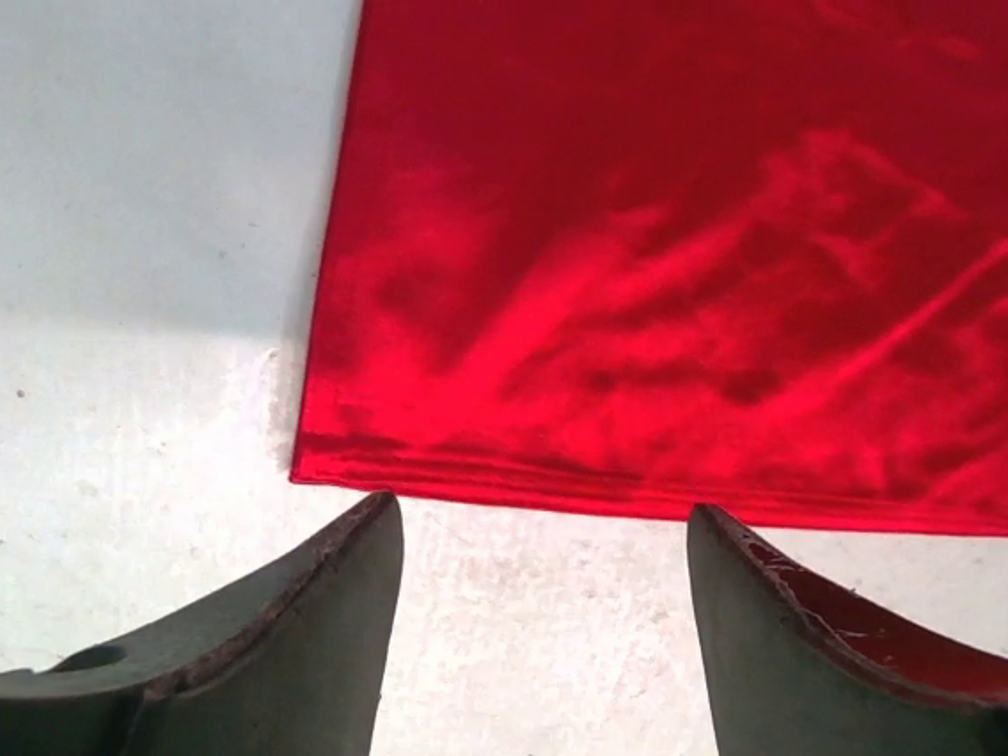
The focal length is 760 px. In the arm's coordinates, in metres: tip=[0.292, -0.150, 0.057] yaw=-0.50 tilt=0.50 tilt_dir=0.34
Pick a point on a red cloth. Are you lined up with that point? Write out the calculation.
Red cloth: at (806, 261)
Where the gripper would land: (474, 410)
Error right in the image: about 0.092 m
Error up in the image: about 0.028 m
Image right, in the arm's axes = (cos(yaw), sin(yaw)) = (cos(-0.50), sin(-0.50)) = (0.878, -0.479)
Image up, in the arm's axes = (-sin(yaw), cos(yaw)) = (0.479, 0.878)
Move = error right * image right + error up * image up = 0.092 * (0.878, -0.479) + 0.028 * (0.479, 0.878) = (0.094, -0.019) m
New position = tip + move = (0.292, -0.150) + (0.094, -0.019) = (0.386, -0.169) m
Distance to move = sqrt(0.094^2 + (-0.019)^2) = 0.096 m
Lined up (within 0.02 m)? 0.096 >= 0.02, so no
